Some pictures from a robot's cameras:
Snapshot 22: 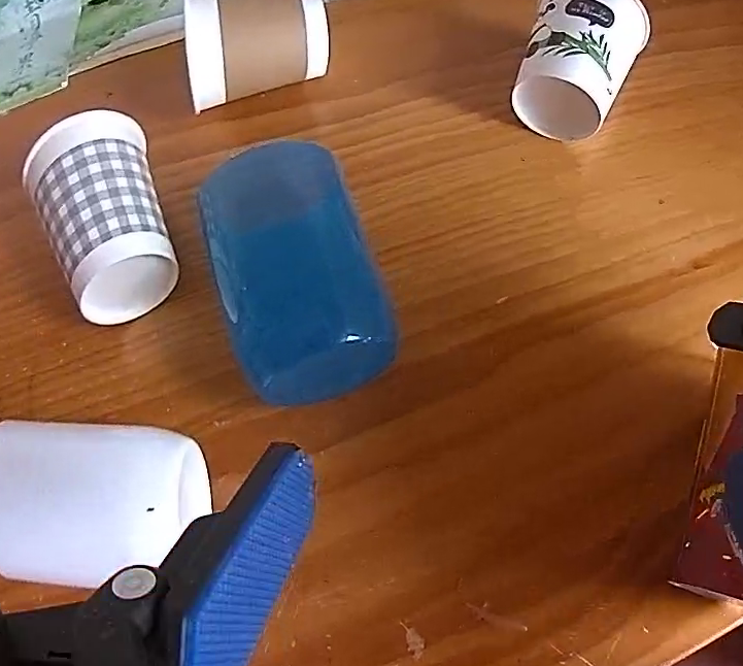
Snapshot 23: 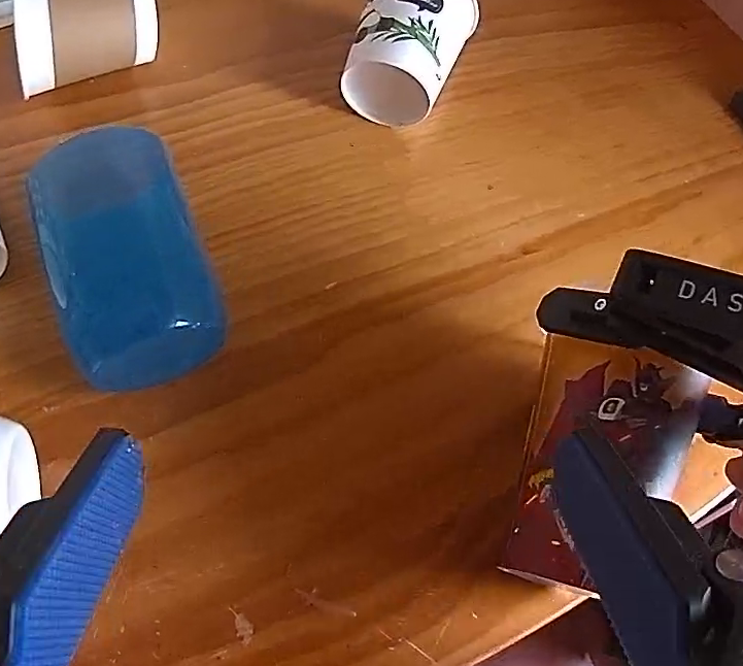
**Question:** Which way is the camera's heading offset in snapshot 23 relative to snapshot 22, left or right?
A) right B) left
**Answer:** A)

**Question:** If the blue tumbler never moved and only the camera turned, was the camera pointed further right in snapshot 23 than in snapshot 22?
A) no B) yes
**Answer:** B)

